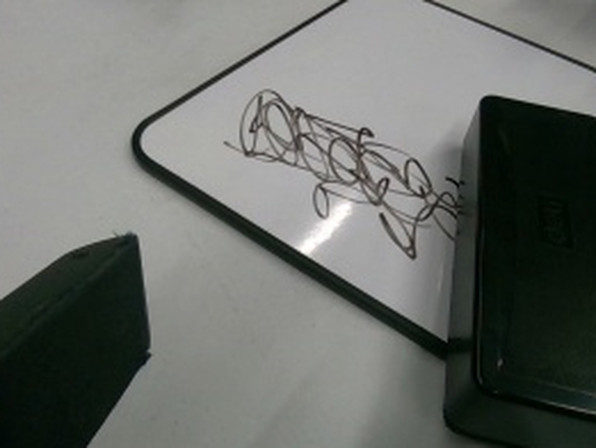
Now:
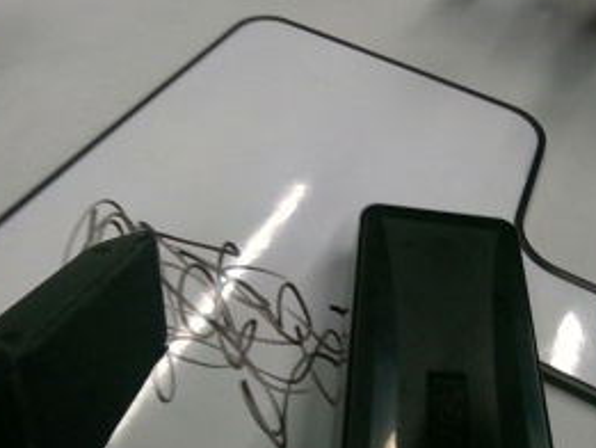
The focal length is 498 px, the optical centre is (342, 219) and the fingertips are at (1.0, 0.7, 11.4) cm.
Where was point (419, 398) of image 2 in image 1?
[531, 209]
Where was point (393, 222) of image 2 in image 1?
[506, 107]
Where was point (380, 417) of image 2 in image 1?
[501, 218]
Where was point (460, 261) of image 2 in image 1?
[559, 135]
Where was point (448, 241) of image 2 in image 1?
[550, 122]
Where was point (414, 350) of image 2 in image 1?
[527, 182]
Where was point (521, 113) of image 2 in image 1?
out of view
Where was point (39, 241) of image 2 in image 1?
[221, 110]
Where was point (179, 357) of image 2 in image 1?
[330, 192]
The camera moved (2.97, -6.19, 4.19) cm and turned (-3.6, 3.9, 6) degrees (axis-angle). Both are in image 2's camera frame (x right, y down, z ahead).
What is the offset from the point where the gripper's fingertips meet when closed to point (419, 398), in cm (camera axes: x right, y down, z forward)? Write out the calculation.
Match in image 1: (531, 209)
Lens distortion: small
Without the rotation = (531, 209) rotated by (3.6, -3.9, -6) degrees = (490, 161)
Disparity in y = 161 - 398 = -237 px
Pixels from centre = 161 - 219 = -58 px
Depth = (focal length × move down - pixels from centre × move ahead) / disparity = (498 × (-6.19) - (-58) × 4.19) / (-237) = (-3082.62 - (-243.02)) / (-237) = -2839.6 / (-237) = 12.0 cm
Right of the camera = (x - centre x) × depth / focal length = (419 - 342) × 12.0 / 498 = 1.9 cm
Down from the camera = (y - centre y) × depth / focal length = (398 - 219) × 12.0 / 498 = 4.3 cm
Offset = (right, down, depth) - fingertips = (1.9, 4.3, 12.0) - (1.0, 0.7, 11.4) = (0.9, 3.6, 0.6) cm
Between the fingers? no
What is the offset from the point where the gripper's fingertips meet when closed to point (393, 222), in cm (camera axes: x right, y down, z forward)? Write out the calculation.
Match in image 1: (506, 107)
Lens distortion: small
Without the rotation = (506, 107) rotated by (3.6, -3.9, -6) degrees = (458, 61)
Disparity in y = 61 - 222 = -161 px
Pixels from centre = 61 - 219 = -158 px
Depth = (focal length × move down - pixels from centre × move ahead) / disparity = (498 × (-6.19) - (-158) × 4.19) / (-161) = (-3082.62 - (-662.02)) / (-161) = -2420.6 / (-161) = 15.0 cm
Right of the camera = (x - centre x) × depth / focal length = (393 - 342) × 15.0 / 498 = 1.5 cm
Down from the camera = (y - centre y) × depth / focal length = (222 - 219) × 15.0 / 498 = 0.1 cm
Offset = (right, down, depth) - fingertips = (1.5, 0.1, 15.0) - (1.0, 0.7, 11.4) = (0.5, -0.6, 3.6) cm
Between the fingers? no
